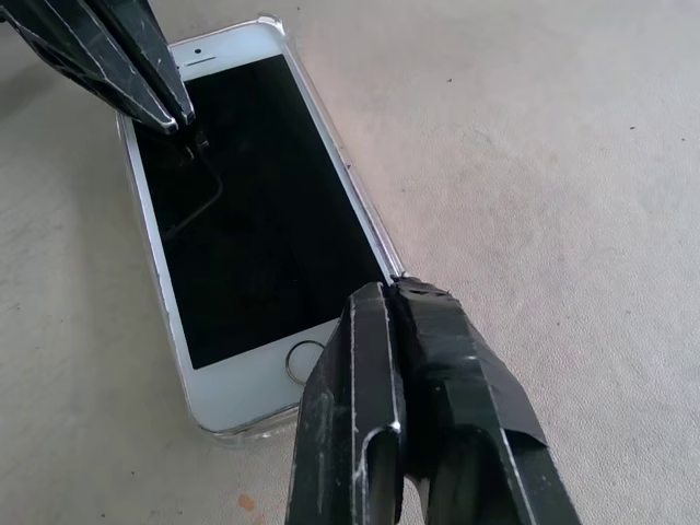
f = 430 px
Find the home button. Give the pixel, then the depth in mm.
298,360, 96 mm
How far away from the viewer does point 422,25 sit? Roughly is fine.
The range from the camera to point 422,25 is 140 mm.
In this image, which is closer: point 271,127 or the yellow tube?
There isn't a yellow tube in this view.
